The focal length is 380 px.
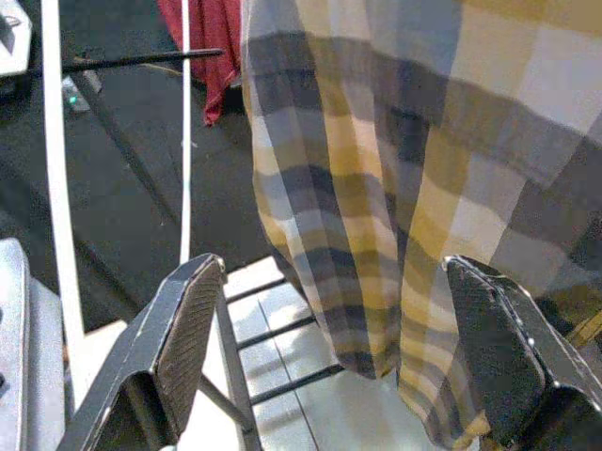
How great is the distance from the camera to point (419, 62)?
0.19 metres

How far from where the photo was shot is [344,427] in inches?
29.64

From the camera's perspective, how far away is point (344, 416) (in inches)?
30.11

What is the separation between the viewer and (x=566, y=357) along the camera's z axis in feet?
0.23

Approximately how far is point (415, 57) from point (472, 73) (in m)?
0.03

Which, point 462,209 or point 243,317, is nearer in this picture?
point 462,209

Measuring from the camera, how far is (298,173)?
0.37 meters

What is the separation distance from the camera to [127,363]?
72mm

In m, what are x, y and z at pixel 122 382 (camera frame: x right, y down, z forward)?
(-0.033, 0.029, 0.068)

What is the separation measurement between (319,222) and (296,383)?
0.52 m

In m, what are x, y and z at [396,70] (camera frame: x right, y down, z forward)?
(0.050, -0.082, 0.205)

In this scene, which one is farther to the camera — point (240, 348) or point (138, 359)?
point (240, 348)

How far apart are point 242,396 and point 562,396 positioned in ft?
2.68

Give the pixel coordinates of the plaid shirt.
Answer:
(394, 188)

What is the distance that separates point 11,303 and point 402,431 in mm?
720

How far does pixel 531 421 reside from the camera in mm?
73

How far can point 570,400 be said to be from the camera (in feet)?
0.22
